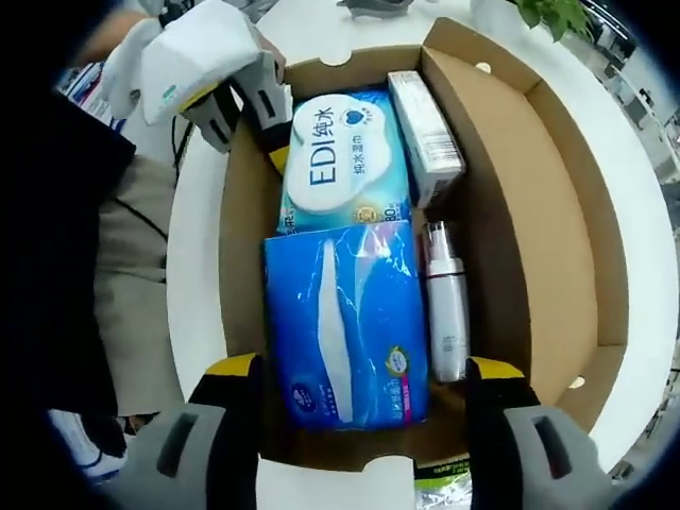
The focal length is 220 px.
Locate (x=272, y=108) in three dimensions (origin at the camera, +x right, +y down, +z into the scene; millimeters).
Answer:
(-65, -114, 133)

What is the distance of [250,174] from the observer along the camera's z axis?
144mm

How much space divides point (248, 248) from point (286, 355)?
0.073 m

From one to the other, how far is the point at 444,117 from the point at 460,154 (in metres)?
0.038

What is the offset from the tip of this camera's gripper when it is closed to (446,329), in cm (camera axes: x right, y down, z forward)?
(5.0, -0.7, 1.4)

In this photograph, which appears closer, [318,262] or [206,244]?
[318,262]

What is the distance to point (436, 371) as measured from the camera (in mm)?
140

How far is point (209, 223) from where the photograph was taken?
8.52 inches

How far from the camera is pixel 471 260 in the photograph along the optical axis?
141 mm

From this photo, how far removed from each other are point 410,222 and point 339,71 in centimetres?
15.0

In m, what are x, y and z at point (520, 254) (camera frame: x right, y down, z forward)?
(0.077, -0.002, 0.086)

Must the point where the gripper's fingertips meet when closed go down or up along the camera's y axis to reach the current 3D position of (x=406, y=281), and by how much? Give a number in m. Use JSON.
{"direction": "up", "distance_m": 0.043}

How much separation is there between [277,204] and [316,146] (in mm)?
68

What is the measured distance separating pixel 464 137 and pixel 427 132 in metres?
0.027

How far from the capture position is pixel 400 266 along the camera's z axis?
132mm

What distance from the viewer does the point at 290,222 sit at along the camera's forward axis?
14.9 centimetres

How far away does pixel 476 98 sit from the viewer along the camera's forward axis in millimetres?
112

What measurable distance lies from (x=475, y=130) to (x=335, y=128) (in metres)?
0.098

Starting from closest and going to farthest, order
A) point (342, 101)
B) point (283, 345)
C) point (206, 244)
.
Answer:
point (283, 345) → point (342, 101) → point (206, 244)

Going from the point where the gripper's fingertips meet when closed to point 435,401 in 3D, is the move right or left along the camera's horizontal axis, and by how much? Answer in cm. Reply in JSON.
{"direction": "right", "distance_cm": 4.4}

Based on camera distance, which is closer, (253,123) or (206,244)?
(253,123)

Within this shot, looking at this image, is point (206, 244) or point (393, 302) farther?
point (206, 244)

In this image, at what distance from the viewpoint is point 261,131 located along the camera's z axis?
0.146 metres

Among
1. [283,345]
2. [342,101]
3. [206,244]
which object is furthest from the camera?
[206,244]

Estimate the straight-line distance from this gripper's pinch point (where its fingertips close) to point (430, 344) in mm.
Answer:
46

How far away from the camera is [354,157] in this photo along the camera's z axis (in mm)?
138

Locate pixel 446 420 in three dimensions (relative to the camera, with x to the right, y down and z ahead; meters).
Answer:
(0.055, 0.100, 0.105)
